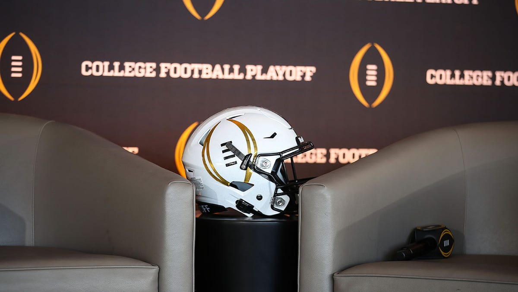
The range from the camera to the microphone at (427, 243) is 195cm.
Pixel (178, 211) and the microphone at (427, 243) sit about 65cm from each other.
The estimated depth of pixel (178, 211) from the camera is 182cm.
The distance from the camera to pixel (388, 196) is 197cm.
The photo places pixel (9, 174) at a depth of 212cm.
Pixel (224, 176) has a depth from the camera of 202cm.
